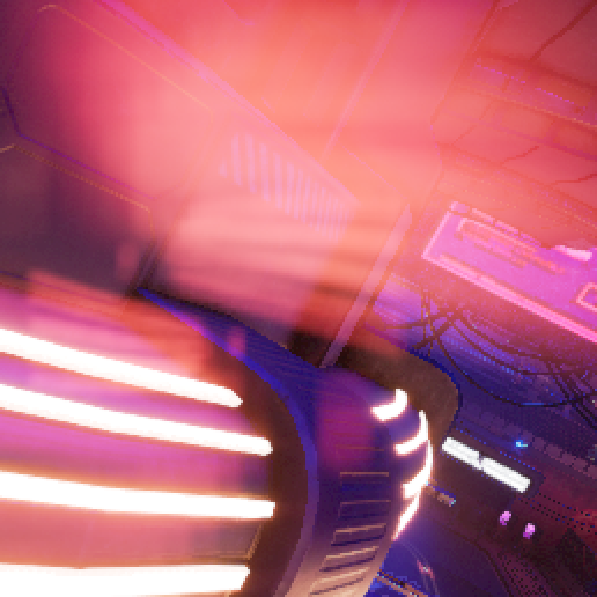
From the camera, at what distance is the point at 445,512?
47018 millimetres

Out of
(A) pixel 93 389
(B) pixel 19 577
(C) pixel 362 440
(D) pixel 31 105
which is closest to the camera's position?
(B) pixel 19 577

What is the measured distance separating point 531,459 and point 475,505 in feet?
14.3

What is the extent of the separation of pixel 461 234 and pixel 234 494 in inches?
915

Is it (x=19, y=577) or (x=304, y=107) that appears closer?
(x=19, y=577)

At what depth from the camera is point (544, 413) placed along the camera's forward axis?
47456 millimetres

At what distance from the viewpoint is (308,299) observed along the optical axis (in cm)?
294

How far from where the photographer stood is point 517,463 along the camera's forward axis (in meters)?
23.9

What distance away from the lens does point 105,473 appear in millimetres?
1225

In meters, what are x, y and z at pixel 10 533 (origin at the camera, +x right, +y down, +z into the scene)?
(-0.46, 0.37, 1.11)

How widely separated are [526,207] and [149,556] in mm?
14984

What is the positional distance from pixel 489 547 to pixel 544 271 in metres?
25.5

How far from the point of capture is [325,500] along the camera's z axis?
63.5 inches

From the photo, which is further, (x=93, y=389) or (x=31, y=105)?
(x=31, y=105)

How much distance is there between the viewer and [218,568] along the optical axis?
59.6 inches

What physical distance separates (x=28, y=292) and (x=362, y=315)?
2038 mm

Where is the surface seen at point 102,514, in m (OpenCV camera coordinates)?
(-0.34, 0.37, 1.22)

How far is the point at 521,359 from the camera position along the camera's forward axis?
46.9 meters

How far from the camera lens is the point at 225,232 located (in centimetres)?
217

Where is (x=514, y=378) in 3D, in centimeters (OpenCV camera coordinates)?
(1234, 475, 4589)

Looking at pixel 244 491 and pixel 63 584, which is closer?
pixel 63 584

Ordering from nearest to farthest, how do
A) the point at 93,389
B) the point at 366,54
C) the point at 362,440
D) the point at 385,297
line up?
the point at 93,389, the point at 362,440, the point at 366,54, the point at 385,297

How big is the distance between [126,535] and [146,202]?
0.90 m
